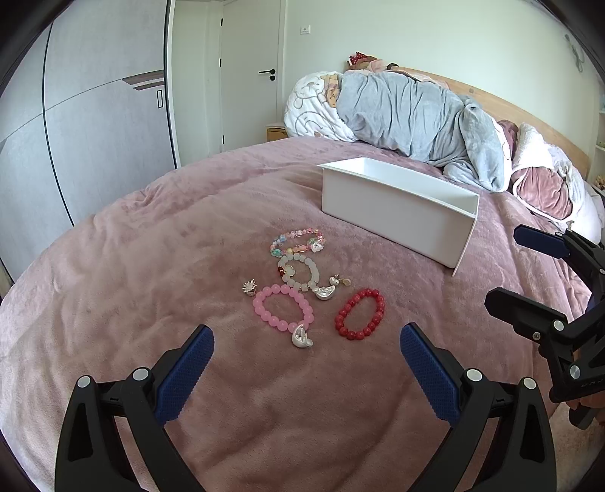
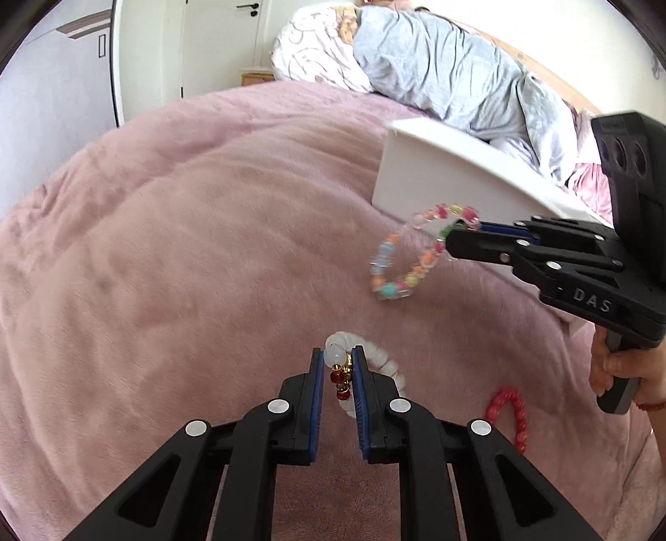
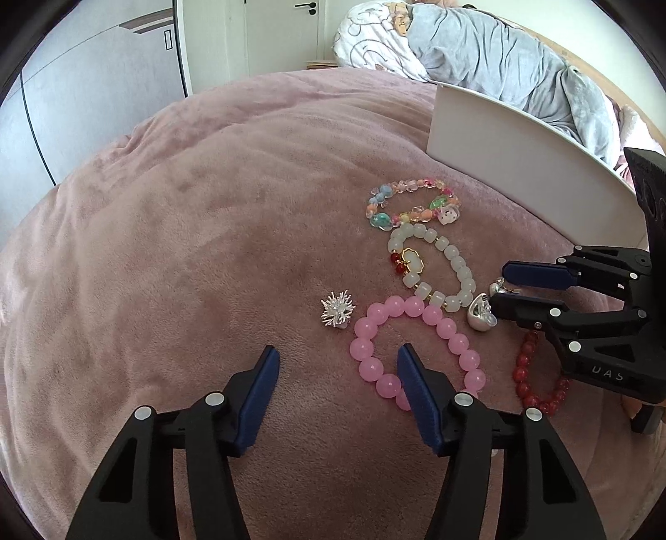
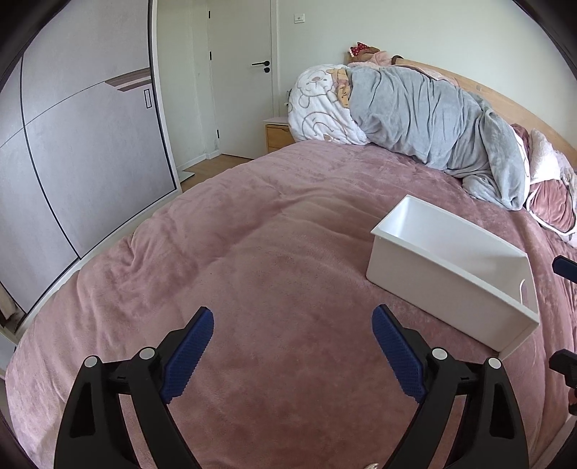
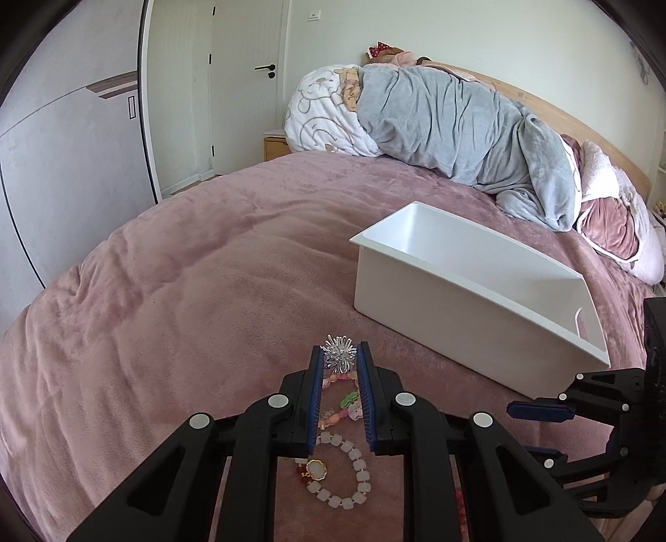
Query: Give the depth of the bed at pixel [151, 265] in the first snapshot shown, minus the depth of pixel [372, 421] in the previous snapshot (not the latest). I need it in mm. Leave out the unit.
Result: 112
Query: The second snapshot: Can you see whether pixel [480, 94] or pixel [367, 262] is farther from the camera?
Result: pixel [480, 94]
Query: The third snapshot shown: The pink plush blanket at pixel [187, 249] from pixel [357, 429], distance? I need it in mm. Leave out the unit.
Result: 140
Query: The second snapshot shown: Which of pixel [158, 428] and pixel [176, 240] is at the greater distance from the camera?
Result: pixel [176, 240]
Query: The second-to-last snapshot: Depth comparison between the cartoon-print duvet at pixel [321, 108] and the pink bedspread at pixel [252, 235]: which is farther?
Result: cartoon-print duvet
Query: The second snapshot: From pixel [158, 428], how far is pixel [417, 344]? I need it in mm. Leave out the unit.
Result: 173
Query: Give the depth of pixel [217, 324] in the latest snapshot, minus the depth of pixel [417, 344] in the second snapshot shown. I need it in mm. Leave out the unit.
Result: 72
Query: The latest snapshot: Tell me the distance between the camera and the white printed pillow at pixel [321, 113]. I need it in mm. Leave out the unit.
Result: 713
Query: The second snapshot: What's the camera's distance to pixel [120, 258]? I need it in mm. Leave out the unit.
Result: 156
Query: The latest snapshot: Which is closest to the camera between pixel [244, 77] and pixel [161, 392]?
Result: pixel [161, 392]
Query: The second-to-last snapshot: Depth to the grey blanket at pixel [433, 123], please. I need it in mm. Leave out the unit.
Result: 636
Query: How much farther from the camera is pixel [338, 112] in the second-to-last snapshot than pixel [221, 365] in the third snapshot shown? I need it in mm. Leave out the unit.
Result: 628
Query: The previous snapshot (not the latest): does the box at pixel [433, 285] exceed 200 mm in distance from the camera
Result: Yes.
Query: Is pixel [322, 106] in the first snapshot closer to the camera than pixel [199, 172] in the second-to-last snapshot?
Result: Yes.
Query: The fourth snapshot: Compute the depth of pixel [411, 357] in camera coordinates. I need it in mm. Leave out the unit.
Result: 67
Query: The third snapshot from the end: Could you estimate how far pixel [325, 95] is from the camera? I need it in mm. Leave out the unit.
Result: 360
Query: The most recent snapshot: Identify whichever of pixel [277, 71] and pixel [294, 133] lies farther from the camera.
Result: pixel [277, 71]
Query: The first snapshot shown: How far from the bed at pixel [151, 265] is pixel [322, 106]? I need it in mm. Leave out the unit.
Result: 963
